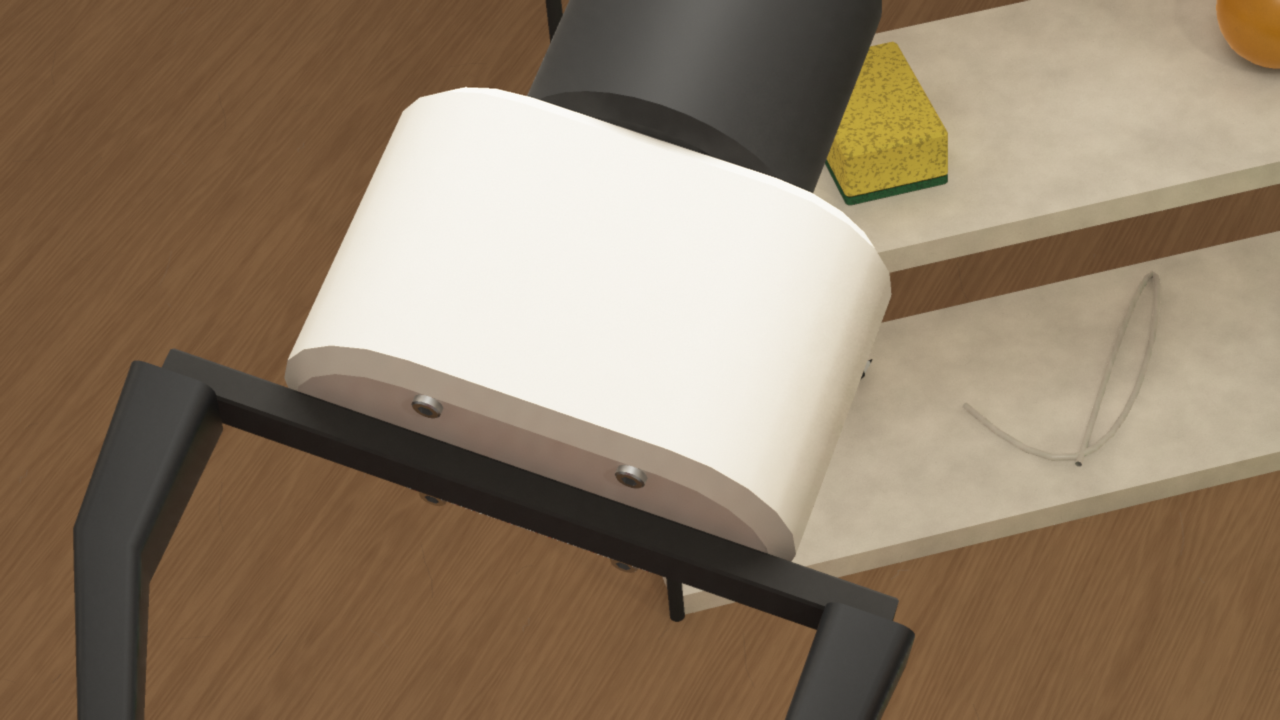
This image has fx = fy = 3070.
the point at (1241, 718) depth value (m): 1.85
depth at the point at (114, 64) (m): 2.44
closer: the point at (468, 74) or the point at (743, 137): point at (743, 137)
the point at (717, 216) z-depth (m): 0.49
the point at (1078, 622) vs the point at (370, 261) depth delta (m): 1.43
Distance (the point at (717, 216), the point at (468, 74)) (m): 1.92
